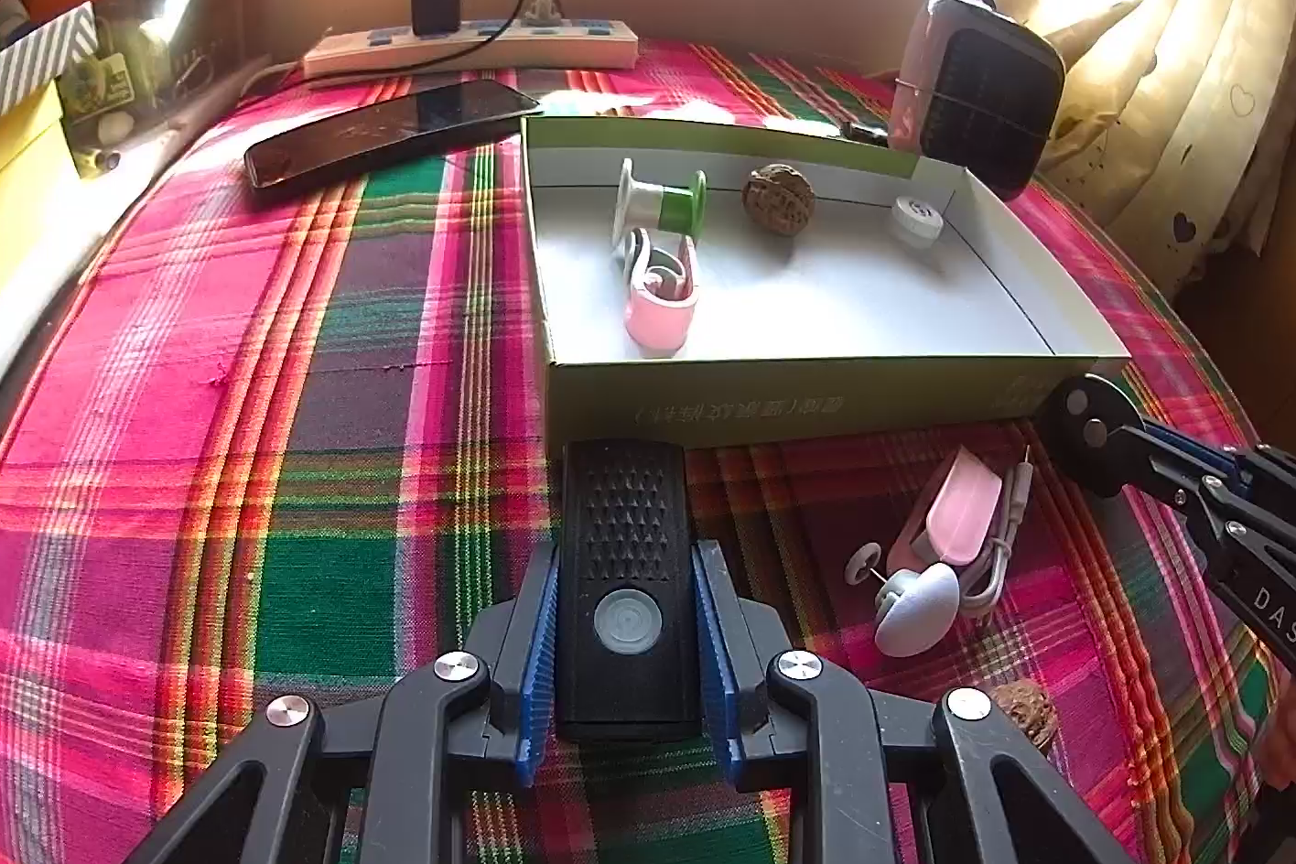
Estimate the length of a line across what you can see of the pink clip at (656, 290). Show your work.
Real size ~ 2.2 cm
Opposite edges: (628, 290), (698, 291)
Apparent size = sqrt((698 - 628)**2 + (291 - 290)**2) = 70 px
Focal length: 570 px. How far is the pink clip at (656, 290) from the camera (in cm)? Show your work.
Depth = focal length * real size / apparent size = 570 * 2.2 / 70 = 17.9 cm
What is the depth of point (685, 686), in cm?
9.6
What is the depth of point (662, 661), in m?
0.099
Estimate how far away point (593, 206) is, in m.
0.227
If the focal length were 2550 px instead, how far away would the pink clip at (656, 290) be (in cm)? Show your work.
Depth = focal length * real size / apparent size = 2550 * 2.2 / 70 = 80.1 cm
